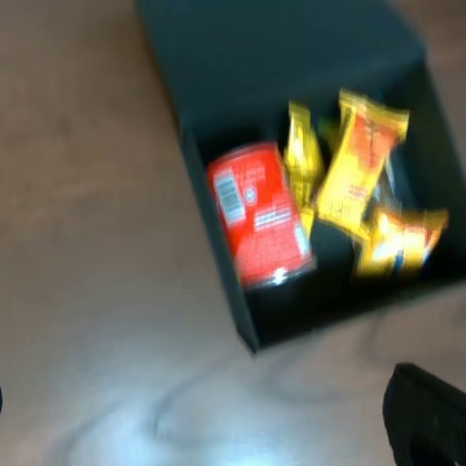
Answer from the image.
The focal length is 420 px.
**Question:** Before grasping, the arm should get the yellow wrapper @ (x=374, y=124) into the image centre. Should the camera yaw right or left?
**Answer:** right

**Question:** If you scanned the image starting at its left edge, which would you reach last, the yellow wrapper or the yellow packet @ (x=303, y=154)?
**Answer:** the yellow wrapper

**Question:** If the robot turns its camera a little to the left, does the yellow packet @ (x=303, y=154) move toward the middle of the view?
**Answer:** no

